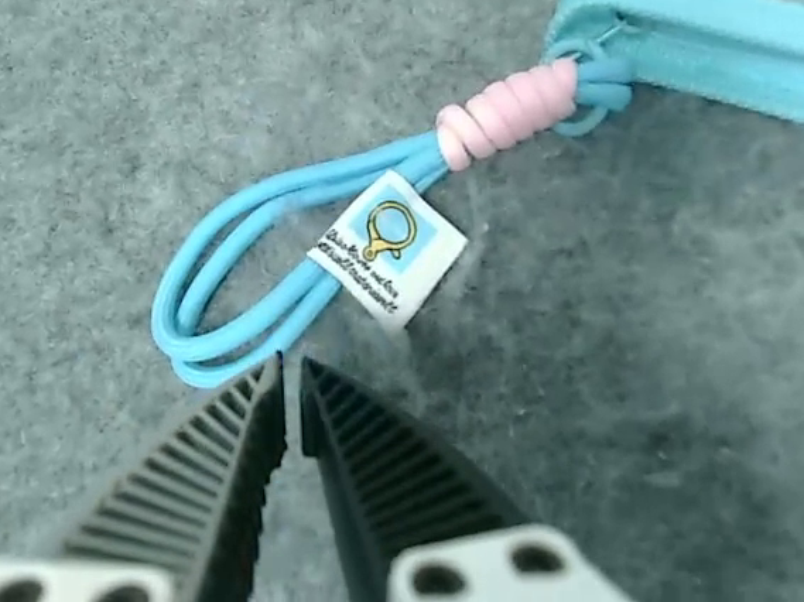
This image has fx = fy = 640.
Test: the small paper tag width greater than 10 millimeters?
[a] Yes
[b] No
a

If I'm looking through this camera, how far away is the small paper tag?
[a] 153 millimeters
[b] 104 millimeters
a

